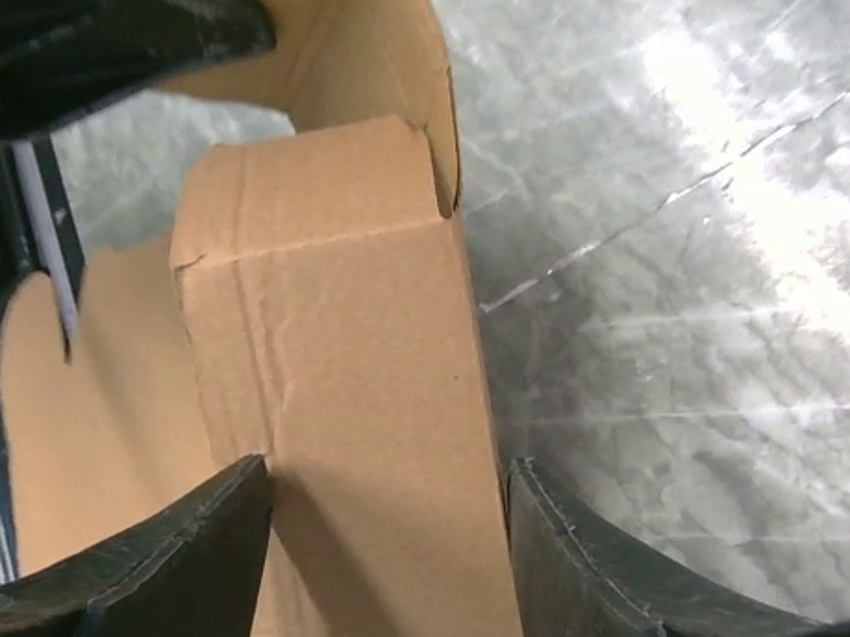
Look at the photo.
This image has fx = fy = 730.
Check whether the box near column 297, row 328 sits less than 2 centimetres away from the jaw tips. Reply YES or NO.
NO.
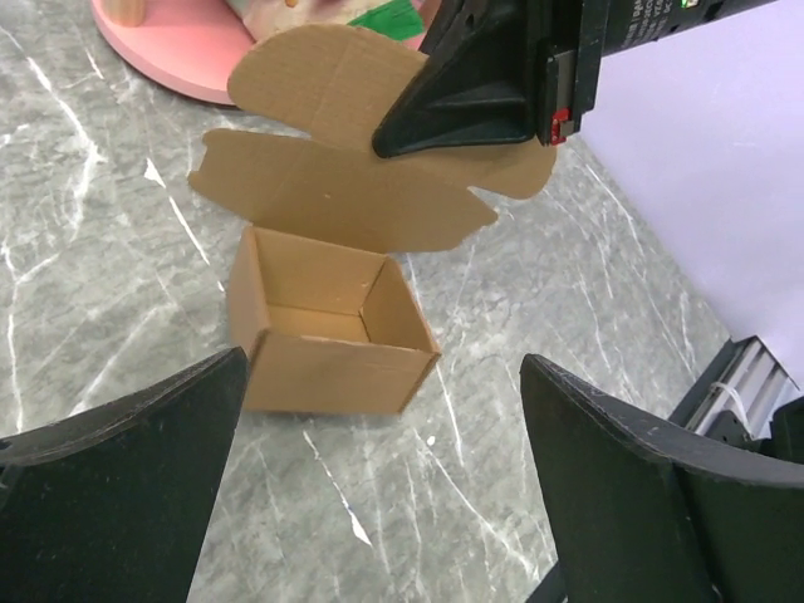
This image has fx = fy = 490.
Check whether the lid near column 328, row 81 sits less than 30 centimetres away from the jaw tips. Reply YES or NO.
YES.
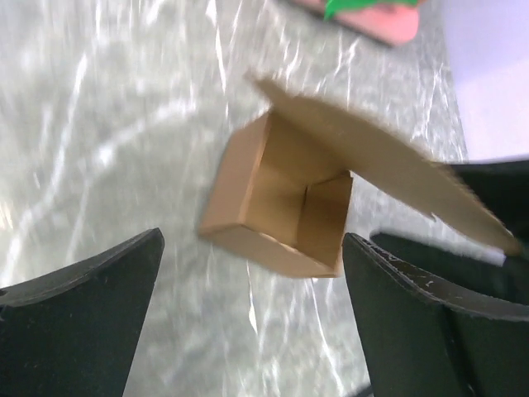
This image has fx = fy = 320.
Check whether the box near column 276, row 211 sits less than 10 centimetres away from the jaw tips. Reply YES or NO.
NO.
